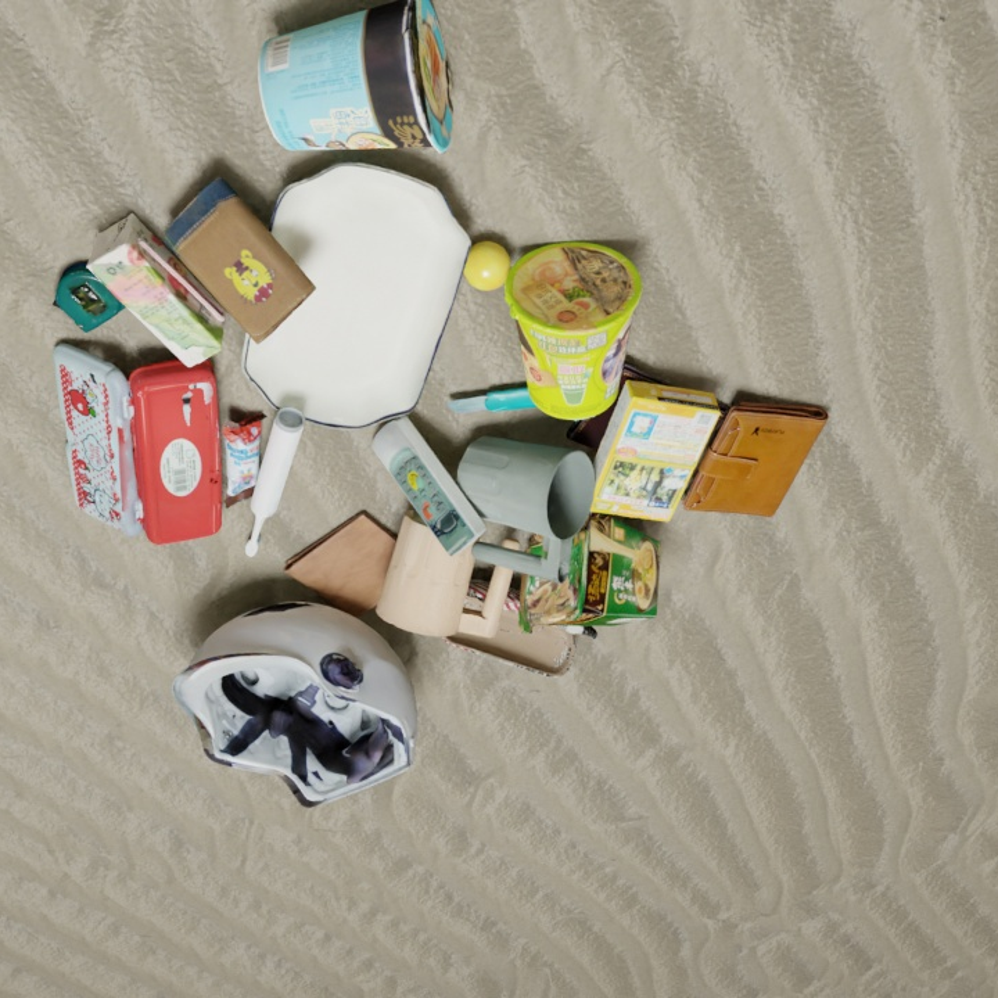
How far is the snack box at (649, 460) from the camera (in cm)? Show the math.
Edges: (675, 386), (626, 518)
Actual size across the line of sight ~ 13.0 cm
Size in the image = sqrt((675 - 626)**2 + (518 - 386)**2) = 141 px
Focal length ~ 1270 px
Distance = focal length * actual size / size in the image = 1270 * 13.0 / 141 = 117.1 cm
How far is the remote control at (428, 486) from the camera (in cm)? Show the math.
Edges: (382, 424), (470, 546)
Actual size across the line of sight ~ 14.0 cm
Size in the image = sqrt((470 - 382)**2 + (546 - 424)**2) = 150 px
Distance = focal length * actual size / size in the image = 1270 * 14.0 / 150 = 118.5 cm
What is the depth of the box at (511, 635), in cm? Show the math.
Edges: (466, 601), (575, 642)
Actual size across the line of sight ~ 12.2 cm
Size in the image = sqrt((575 - 466)**2 + (642 - 601)**2) = 116 px
Distance = focal length * actual size / size in the image = 1270 * 12.2 / 116 = 133.6 cm
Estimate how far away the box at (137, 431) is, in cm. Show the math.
Edges: (158, 362), (158, 544)
Actual size across the line of sight ~ 16.7 cm
Size in the image = 544 - 362 = 182 px
Distance = focal length * actual size / size in the image = 1270 * 16.7 / 182 = 116.5 cm
